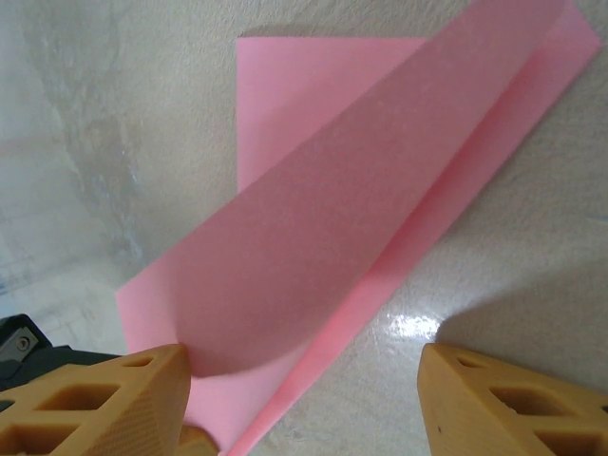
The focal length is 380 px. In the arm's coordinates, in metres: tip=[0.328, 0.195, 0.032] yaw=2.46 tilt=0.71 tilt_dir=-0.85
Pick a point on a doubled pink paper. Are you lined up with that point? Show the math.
Doubled pink paper: at (298, 106)
Going straight down, the gripper lands at: (304, 360)
Offset right in the picture ≈ -0.017 m
Offset up in the picture ≈ 0.059 m
Picture right, in the arm's axes = (cos(yaw), sin(yaw)) = (cos(2.46), sin(2.46)) = (-0.777, 0.630)
Picture up, in the arm's axes = (-sin(yaw), cos(yaw)) = (-0.630, -0.777)
Move = offset right × picture right + offset up × picture up = -0.017 × (-0.777, 0.630) + 0.059 × (-0.630, -0.777) = (-0.024, -0.057) m
New position = tip + move = (0.328, 0.195) + (-0.024, -0.057) = (0.304, 0.138) m
Distance to move = √((-0.024)² + (-0.057)²) = 0.062 m
Lined up (within 0.02 m)? 0.062 ≥ 0.02, so no
